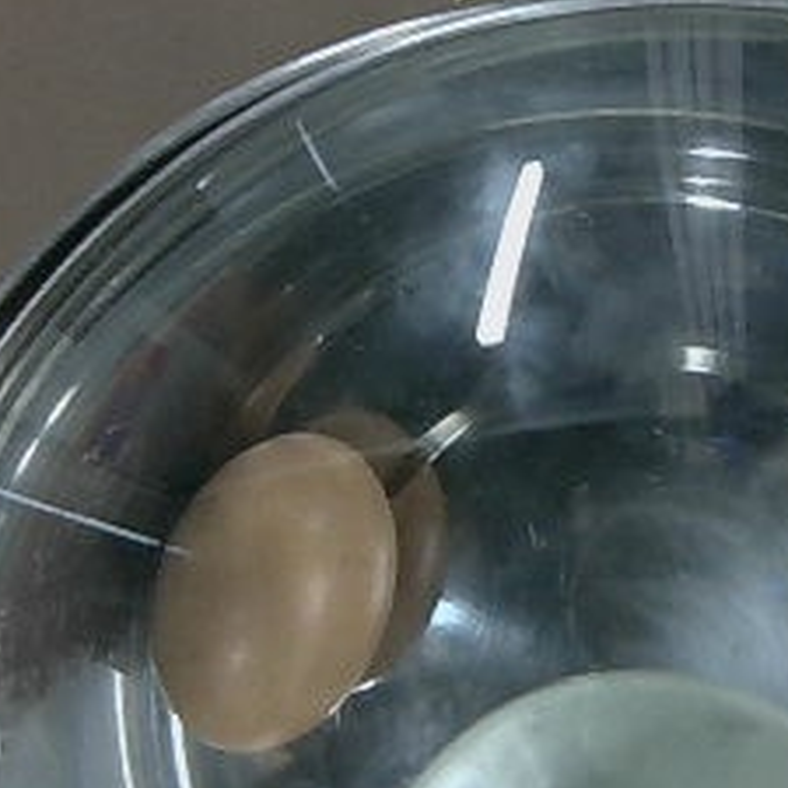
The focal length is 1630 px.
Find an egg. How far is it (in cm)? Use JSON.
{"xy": [278, 579], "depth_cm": 28.9}
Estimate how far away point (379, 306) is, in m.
0.30
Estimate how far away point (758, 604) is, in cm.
31.9
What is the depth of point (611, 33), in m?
0.23
